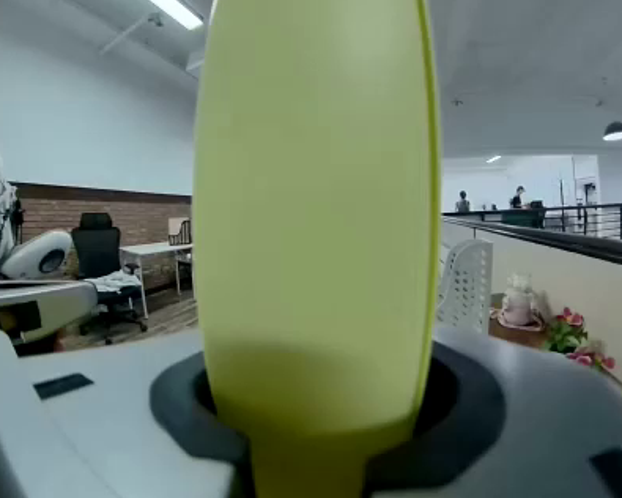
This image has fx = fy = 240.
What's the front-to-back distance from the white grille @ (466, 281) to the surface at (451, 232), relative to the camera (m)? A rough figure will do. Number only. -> 1.3
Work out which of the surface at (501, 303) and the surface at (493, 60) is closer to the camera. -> surface at (501, 303)
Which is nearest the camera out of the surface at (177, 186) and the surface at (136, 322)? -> surface at (136, 322)
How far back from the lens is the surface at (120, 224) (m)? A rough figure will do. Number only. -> 2.6
